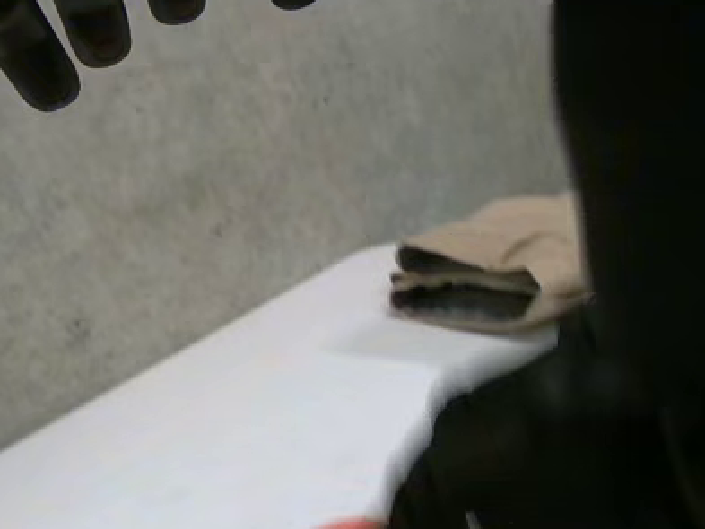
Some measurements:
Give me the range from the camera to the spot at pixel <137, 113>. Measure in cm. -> It's roughly 72.1 centimeters from the lens.
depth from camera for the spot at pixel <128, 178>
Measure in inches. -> Maybe 28.1 inches.
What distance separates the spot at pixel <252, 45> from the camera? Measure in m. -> About 0.827 meters.
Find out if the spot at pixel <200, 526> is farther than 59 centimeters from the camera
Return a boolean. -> False
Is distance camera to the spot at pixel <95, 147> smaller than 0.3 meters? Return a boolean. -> False
